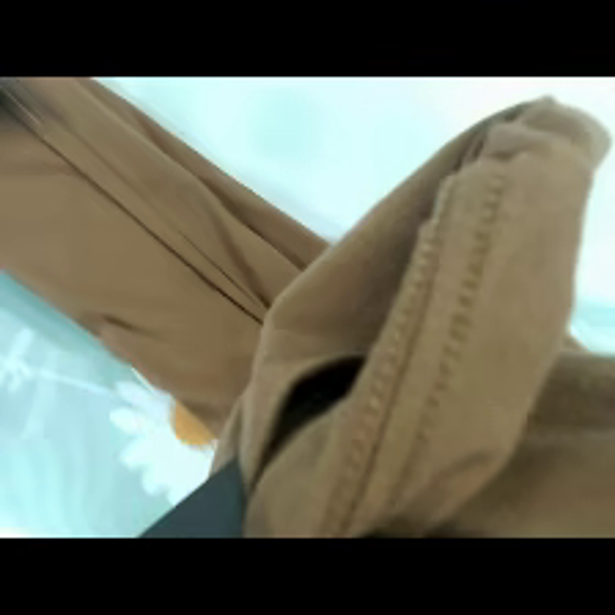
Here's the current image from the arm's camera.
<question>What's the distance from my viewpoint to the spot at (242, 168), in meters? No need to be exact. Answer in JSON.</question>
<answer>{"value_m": 0.41}</answer>
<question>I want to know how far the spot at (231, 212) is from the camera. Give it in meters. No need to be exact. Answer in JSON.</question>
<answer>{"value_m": 0.42}</answer>
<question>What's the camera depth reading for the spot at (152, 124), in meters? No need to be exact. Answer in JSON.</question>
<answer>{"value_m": 0.42}</answer>
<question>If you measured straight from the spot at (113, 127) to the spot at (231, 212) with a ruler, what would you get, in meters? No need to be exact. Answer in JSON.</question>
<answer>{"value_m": 0.10}</answer>
